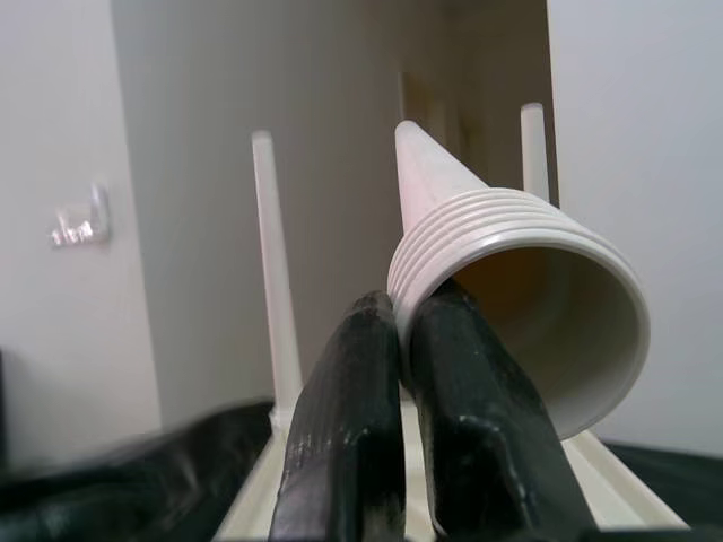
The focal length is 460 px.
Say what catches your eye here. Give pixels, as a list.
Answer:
- white conical table leg (520, 295)

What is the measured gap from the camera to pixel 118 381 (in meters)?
0.855

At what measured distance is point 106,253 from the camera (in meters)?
0.836

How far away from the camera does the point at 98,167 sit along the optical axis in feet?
2.699

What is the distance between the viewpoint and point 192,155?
0.899 m

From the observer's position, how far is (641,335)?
82 mm

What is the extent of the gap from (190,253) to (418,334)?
0.909 metres

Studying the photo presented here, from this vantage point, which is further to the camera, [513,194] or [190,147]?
[190,147]

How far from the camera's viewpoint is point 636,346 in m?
0.083

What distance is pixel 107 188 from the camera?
0.824 metres

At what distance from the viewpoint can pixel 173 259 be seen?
34.99 inches

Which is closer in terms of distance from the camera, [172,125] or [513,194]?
[513,194]

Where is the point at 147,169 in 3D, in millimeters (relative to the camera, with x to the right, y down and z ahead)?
(-395, -177, 842)

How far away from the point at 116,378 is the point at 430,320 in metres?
0.934

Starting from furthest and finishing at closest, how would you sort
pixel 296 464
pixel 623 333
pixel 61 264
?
pixel 61 264
pixel 623 333
pixel 296 464

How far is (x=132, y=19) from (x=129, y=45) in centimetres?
4.8

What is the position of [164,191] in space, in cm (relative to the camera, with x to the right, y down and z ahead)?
(-37.4, -14.1, 86.6)

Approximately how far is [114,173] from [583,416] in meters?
0.899
